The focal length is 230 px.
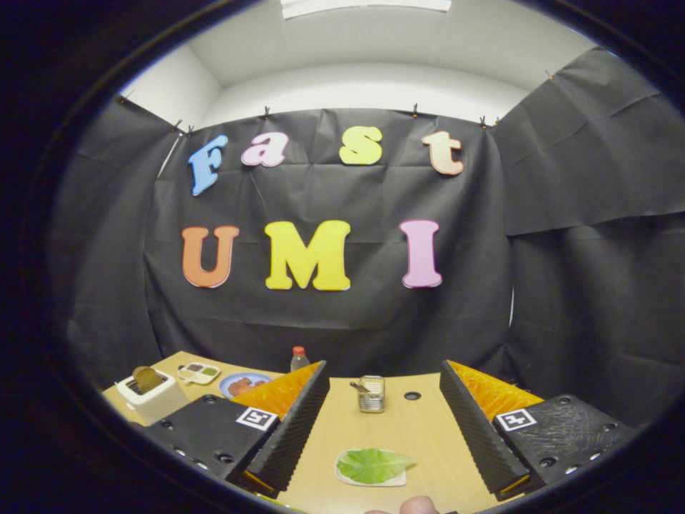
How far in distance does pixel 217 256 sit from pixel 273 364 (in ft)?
2.005

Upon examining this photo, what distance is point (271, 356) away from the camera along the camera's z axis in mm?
913

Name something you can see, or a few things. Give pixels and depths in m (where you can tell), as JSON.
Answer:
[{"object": "small white tray", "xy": [347, 477]}, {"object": "table", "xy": [412, 395], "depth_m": 0.594}, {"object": "small metal container", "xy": [372, 394], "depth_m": 0.541}, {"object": "blue plate", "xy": [244, 384], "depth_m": 0.633}, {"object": "white compartment dish", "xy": [199, 372]}, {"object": "green leaf", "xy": [372, 464]}]

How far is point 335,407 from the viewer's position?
56.0cm

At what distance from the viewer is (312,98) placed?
3.244 feet

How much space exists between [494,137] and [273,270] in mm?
1314

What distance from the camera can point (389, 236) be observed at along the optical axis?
0.926m

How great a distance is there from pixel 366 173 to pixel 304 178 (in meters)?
0.276

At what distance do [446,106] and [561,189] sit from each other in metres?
0.854

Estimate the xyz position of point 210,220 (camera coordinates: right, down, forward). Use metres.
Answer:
(-0.661, -0.202, 0.974)

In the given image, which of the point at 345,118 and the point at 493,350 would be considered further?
the point at 345,118

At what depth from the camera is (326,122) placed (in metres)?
0.971

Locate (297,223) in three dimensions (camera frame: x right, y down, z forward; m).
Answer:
(-0.196, -0.159, 0.955)

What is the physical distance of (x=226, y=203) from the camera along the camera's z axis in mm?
981

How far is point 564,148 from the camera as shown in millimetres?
412

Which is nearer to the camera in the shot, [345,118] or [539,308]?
[539,308]

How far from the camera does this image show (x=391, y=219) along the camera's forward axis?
93.1 centimetres
